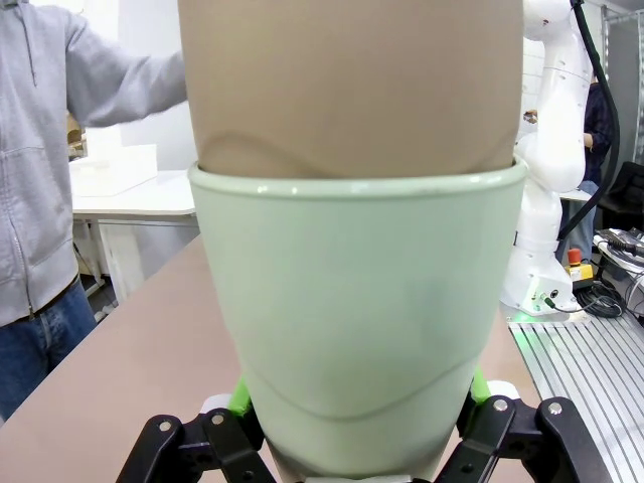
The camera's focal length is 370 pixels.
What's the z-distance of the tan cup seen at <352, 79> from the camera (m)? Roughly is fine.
0.05 m
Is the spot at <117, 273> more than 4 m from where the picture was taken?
No
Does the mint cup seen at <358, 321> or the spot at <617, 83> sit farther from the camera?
The spot at <617, 83>
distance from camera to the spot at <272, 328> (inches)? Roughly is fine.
3 in
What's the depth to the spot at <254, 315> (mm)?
72 mm
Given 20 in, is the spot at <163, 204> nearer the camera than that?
No
